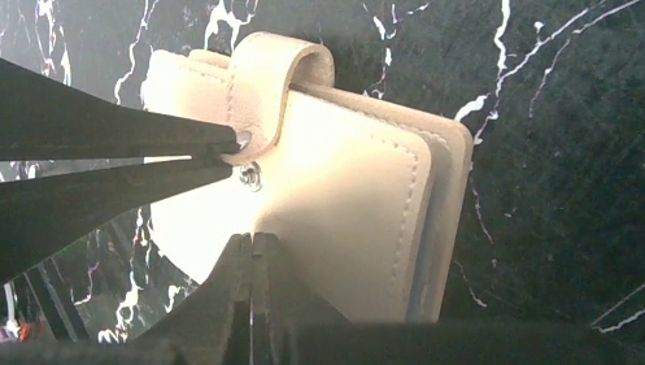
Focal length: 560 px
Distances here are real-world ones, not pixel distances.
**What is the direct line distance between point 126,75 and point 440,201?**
Approximately 158 mm.

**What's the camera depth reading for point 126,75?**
The camera is 226 mm from point 126,75.

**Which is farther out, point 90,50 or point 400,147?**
Point 90,50 is more distant.

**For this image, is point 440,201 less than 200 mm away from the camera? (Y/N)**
Y.

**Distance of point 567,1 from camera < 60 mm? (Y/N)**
N.

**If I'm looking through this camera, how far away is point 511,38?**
Its depth is about 111 mm.

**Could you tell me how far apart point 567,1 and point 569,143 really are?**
Somewhere around 25 mm.

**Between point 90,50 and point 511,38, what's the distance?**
Estimated: 199 mm.

